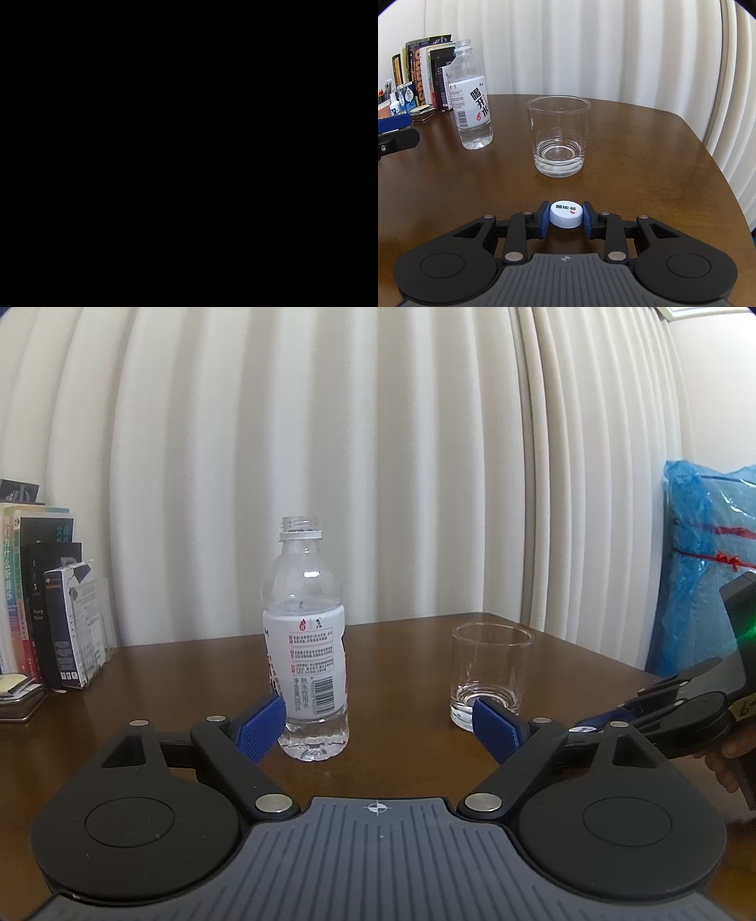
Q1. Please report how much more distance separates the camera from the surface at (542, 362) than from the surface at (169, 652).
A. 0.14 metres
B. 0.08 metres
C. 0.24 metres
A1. A

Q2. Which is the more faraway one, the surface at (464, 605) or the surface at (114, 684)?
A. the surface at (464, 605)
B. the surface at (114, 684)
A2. A

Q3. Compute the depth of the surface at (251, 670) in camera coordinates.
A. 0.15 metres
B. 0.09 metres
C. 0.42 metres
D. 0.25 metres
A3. C

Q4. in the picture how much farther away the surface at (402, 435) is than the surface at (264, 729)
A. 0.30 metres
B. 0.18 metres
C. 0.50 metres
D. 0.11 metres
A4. C

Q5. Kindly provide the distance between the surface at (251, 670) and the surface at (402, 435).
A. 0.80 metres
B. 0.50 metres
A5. B

